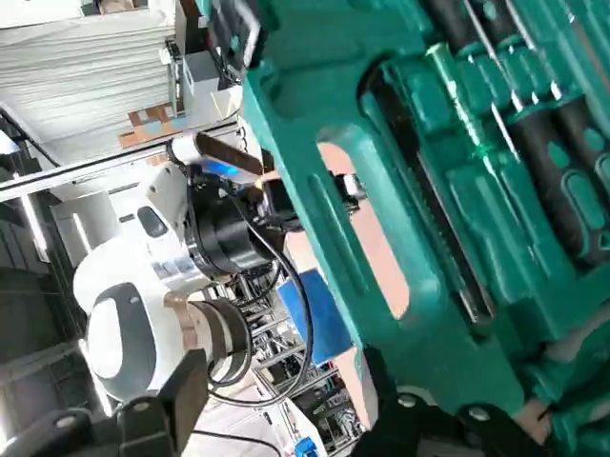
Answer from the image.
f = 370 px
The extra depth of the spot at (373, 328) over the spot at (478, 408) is 5.8 centimetres.
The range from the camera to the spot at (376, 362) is 12.9 centimetres.
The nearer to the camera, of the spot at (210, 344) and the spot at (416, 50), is the spot at (416, 50).
